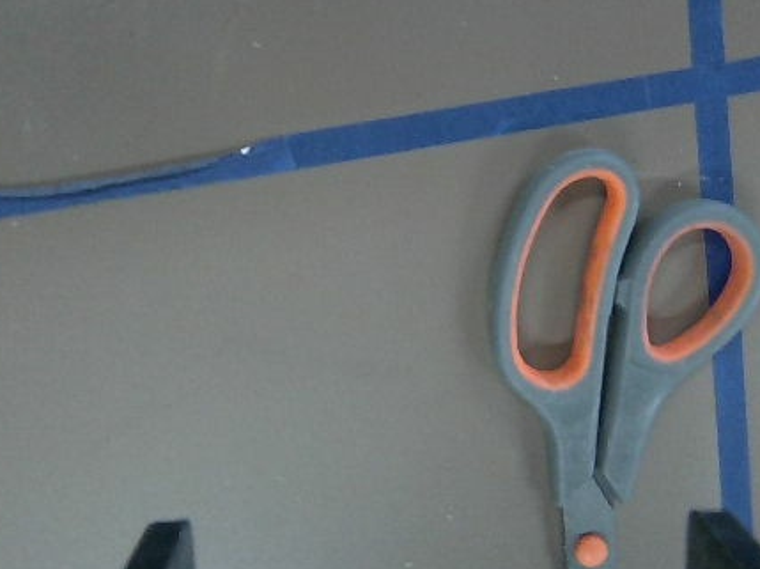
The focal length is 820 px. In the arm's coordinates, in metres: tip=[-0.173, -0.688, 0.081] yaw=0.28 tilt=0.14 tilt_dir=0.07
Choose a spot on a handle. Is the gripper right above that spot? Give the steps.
Handle: pixel (643, 367)
Spot straight below the gripper: (378, 399)
Offset right in the picture ≈ 0.076 m
Offset up in the picture ≈ 0.009 m
Picture right, in the arm's axes = (cos(yaw), sin(yaw)) = (cos(0.28), sin(0.28)) = (0.961, 0.276)
Picture up, in the arm's axes = (-sin(yaw), cos(yaw)) = (-0.276, 0.961)
Move = offset right × picture right + offset up × picture up = 0.076 × (0.961, 0.276) + 0.009 × (-0.276, 0.961) = (0.071, 0.030) m
New position = tip + move = (-0.173, -0.688) + (0.071, 0.030) = (-0.102, -0.658) m
Length of the move = √(0.071² + 0.030²) = 0.077 m
Lined up (within 0.02 m)? 0.077 ≥ 0.02, so no
